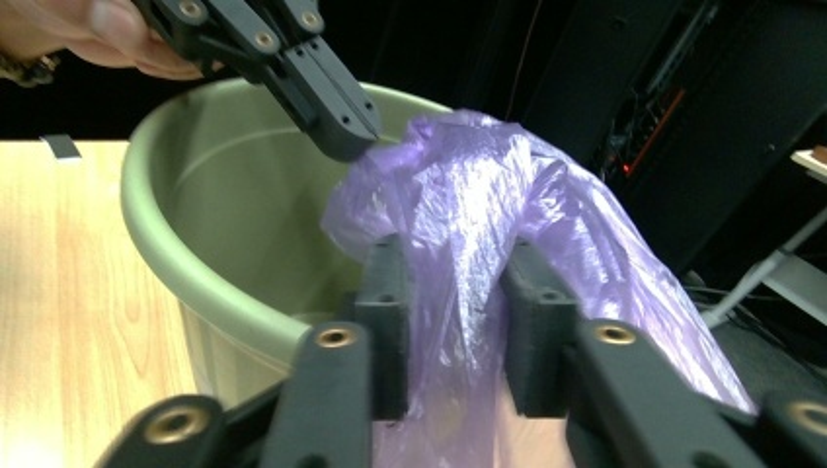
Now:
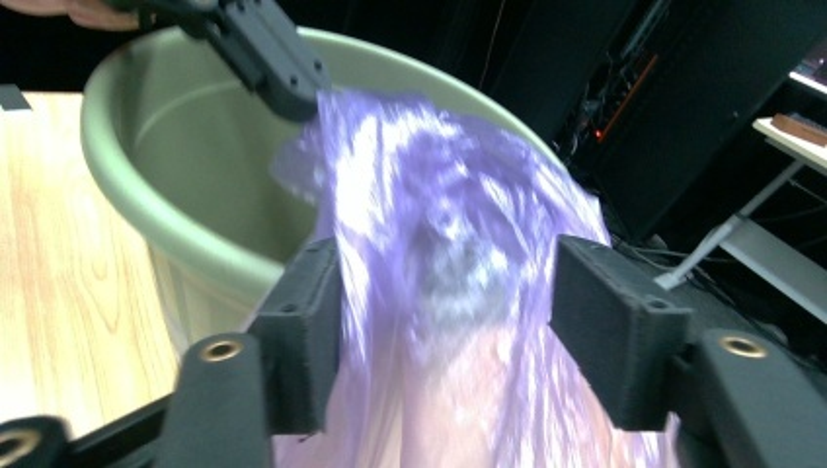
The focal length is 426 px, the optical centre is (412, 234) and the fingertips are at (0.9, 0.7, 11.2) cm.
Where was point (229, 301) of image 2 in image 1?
[256, 357]
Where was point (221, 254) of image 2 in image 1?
[247, 312]
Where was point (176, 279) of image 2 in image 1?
[203, 334]
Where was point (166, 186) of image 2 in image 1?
[198, 234]
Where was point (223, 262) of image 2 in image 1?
[249, 320]
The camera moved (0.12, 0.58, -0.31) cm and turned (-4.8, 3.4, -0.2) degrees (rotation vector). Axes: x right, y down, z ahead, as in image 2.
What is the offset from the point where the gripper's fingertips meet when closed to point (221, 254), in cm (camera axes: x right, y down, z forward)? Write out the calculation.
Match in image 1: (247, 312)
Lens distortion: small
Without the rotation = (247, 312) rotated by (4.8, -3.4, 0.2) degrees = (219, 276)
Disparity in y = 276 - 254 = 22 px
Pixels from centre = 276 - 234 = 42 px
Depth = (focal length * move down - pixels from centre * move ahead) / disparity = (426 * 0.58 - 42 * (-0.31)) / 22 = (247.08 - (-13.02)) / 22 = 260.1 / 22 = 11.8 cm
Right of the camera = (x - centre x) * depth / focal length = (221 - 412) * 11.8 / 426 = -5.3 cm
Down from the camera = (y - centre y) * depth / focal length = (254 - 234) * 11.8 / 426 = 0.6 cm
Offset = (right, down, depth) - fingertips = (-5.3, 0.6, 11.8) - (0.9, 0.7, 11.2) = (-6.2, -0.1, 0.6) cm
Between the fingers? no
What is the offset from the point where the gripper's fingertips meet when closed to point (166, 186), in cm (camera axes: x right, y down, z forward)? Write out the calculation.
Match in image 1: (198, 234)
Lens distortion: small, but there's too little parallax to triangulate reliably
Estimated depth: about 21.1 cm
Right of the camera = (x - centre x) * depth / focal length = (166 - 412) * 21.1 / 426 = -12.2 cm
Down from the camera = (y - centre y) * depth / focal length = (186 - 234) * 21.1 / 426 = -2.4 cm
Offset = (right, down, depth) - fingertips = (-12.2, -2.4, 21.1) - (0.9, 0.7, 11.2) = (-13.1, -3.1, 9.9) cm
Between the fingers? no
